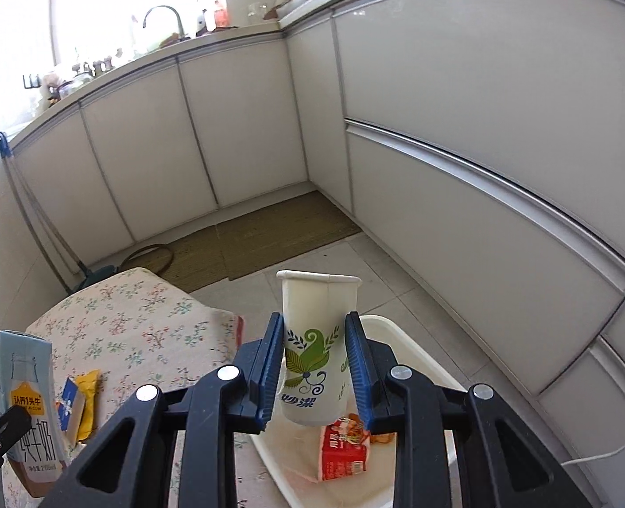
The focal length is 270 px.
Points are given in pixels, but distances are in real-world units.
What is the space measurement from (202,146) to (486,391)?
1064 millimetres

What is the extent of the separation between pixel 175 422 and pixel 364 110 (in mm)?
668

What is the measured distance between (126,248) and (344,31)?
1.13 m

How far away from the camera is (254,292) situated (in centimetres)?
80.4

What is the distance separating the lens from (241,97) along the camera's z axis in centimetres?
86.4

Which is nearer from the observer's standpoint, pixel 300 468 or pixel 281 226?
pixel 300 468

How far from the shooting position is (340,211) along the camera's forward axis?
1085 millimetres

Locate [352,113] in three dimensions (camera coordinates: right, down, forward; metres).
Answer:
(0.103, -0.361, 0.633)

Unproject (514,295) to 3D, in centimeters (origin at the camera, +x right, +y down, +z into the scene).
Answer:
(33.3, 6.7, 35.6)

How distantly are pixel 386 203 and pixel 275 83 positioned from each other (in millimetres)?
648

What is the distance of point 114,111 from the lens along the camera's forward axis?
2.238 ft

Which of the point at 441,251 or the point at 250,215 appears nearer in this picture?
the point at 441,251

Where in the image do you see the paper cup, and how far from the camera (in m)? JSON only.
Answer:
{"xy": [317, 338], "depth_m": 0.114}

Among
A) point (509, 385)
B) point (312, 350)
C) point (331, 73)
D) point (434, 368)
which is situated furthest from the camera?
point (331, 73)

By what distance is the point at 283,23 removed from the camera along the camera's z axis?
698 millimetres

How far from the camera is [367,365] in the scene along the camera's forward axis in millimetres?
83

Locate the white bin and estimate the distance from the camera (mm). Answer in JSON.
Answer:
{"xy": [413, 352], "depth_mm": 307}

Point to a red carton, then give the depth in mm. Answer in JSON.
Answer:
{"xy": [345, 454], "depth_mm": 385}

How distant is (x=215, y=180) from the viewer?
1.01 m

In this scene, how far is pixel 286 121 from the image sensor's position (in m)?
0.99
